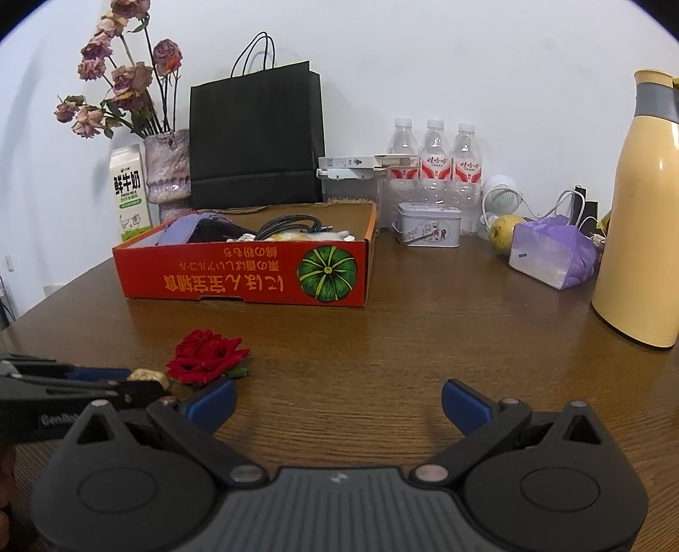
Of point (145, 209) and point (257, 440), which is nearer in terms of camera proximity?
point (257, 440)

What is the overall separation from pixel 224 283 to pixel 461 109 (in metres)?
0.545

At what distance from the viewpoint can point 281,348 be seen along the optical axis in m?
0.261

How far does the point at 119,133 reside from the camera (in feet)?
1.944

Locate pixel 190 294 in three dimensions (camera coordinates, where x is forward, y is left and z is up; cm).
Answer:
(33.8, 17.5, 1.4)

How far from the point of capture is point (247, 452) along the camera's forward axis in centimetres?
16.5

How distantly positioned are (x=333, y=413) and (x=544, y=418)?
0.459 feet

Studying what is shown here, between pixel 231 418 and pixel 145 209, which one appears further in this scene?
pixel 145 209

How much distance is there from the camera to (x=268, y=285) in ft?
1.045

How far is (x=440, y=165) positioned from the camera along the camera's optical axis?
519 millimetres

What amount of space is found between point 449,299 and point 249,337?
213mm

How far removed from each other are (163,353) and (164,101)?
1.632ft

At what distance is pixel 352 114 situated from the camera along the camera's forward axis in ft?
1.781

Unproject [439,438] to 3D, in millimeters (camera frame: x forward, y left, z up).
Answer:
(171, -59, -79)

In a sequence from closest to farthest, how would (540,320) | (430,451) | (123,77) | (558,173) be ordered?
(430,451), (540,320), (123,77), (558,173)

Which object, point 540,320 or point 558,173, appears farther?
point 558,173

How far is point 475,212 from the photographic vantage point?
1.813 ft

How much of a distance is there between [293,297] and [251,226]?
0.853 feet

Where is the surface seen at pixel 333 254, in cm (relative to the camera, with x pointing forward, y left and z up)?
(29.3, 0.7, 4.8)

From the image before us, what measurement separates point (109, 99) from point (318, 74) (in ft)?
1.511

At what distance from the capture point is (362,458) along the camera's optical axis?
16.2cm

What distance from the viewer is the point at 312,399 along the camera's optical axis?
8.12 inches

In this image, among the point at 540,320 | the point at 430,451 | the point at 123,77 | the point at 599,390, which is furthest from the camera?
the point at 123,77
